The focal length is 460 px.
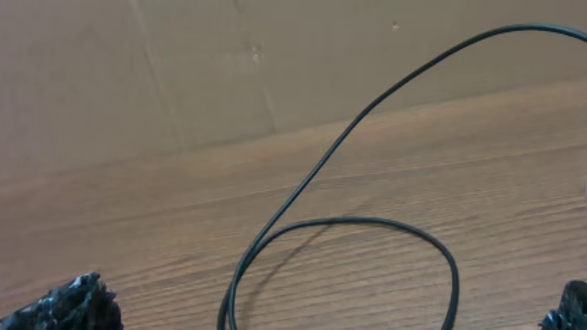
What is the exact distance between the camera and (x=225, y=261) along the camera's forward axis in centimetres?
43.5

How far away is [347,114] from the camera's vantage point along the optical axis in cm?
63.8

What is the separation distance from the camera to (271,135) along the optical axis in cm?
67.0

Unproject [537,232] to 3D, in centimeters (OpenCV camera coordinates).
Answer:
(19.3, 5.4, 34.6)

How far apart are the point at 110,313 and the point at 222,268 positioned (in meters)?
0.335

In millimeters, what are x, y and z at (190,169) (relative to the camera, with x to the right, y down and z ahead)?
(-139, 5, 642)

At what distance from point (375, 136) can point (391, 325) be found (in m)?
0.295

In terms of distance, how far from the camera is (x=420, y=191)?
1.440ft

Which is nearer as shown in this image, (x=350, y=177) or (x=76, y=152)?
(x=350, y=177)

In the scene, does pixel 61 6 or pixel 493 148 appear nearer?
pixel 493 148

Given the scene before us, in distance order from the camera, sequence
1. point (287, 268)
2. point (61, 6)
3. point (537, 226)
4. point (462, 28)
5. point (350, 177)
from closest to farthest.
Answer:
point (537, 226) < point (287, 268) < point (350, 177) < point (462, 28) < point (61, 6)

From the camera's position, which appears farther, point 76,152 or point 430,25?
point 76,152

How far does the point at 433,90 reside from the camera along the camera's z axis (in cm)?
60.0

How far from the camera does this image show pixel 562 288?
29.6 cm

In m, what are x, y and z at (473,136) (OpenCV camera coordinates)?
(0.206, -0.032, 0.500)

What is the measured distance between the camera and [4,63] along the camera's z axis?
0.692 m

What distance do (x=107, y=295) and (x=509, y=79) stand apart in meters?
0.593

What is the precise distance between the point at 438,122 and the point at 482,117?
0.053 meters

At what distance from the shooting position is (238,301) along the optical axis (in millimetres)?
385

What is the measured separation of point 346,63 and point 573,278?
392mm

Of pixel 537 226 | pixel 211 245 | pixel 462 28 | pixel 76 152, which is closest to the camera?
pixel 537 226

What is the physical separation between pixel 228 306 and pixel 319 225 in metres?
0.113

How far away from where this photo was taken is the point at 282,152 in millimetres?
604
